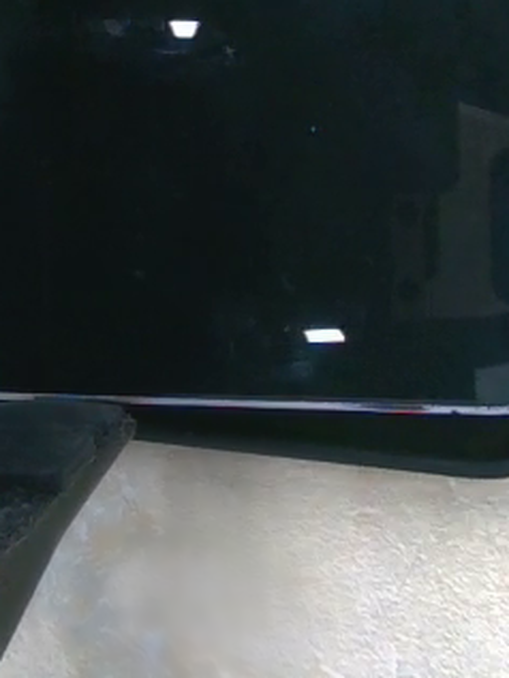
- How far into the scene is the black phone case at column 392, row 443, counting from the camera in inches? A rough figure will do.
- Approximately 6 in
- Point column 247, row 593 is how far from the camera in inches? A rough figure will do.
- Approximately 6 in
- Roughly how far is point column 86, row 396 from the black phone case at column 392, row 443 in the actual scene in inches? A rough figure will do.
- Approximately 2 in
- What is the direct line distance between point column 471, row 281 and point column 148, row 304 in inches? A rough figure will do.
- Approximately 2 in
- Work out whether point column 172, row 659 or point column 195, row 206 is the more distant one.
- Point column 172, row 659
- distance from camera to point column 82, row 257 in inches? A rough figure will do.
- Approximately 6 in
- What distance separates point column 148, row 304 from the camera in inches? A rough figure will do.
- Approximately 5 in
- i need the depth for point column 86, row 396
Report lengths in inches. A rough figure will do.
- Approximately 6 in
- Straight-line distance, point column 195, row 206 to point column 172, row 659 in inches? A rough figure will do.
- Approximately 3 in
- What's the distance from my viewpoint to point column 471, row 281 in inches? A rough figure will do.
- Approximately 5 in
